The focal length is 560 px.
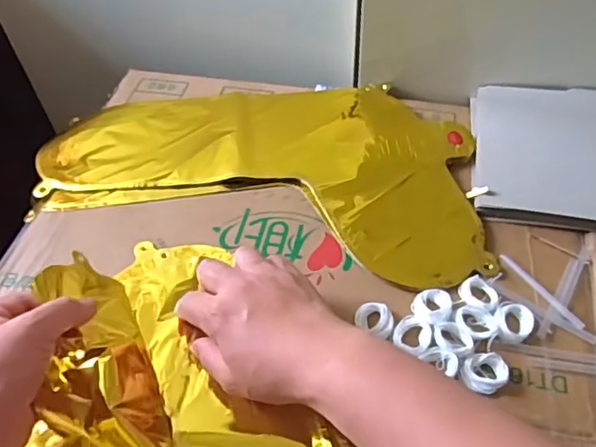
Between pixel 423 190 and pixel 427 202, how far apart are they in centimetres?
1.4

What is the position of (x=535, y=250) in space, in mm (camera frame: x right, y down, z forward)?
(195, 22, 461)

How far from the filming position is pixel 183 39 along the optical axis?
71.4 centimetres

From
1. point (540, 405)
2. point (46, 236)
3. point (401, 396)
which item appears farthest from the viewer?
point (46, 236)

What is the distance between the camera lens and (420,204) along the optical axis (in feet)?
1.557

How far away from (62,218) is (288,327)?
0.899 feet

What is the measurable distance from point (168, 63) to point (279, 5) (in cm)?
18.2

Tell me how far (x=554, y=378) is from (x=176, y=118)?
1.366ft

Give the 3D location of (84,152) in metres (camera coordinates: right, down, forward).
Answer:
(-0.209, -0.070, 0.550)

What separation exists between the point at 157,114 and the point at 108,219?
0.143m

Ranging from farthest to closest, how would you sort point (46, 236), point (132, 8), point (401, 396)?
1. point (132, 8)
2. point (46, 236)
3. point (401, 396)

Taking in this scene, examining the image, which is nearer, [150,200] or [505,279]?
[505,279]

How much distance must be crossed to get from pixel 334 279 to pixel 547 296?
0.161m

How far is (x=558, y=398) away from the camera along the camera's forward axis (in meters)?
0.378

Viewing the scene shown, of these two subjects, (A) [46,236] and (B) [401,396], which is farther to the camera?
(A) [46,236]

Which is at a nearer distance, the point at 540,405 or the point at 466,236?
the point at 540,405

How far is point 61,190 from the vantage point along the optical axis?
1.707 ft

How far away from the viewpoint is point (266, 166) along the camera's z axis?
52.1 cm

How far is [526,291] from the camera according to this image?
16.97 inches

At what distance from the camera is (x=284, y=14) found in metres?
0.643

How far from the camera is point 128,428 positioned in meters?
0.332

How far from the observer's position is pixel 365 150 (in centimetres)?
52.0

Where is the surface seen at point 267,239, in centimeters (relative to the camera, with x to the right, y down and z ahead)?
(-2.6, 1.3, 47.2)
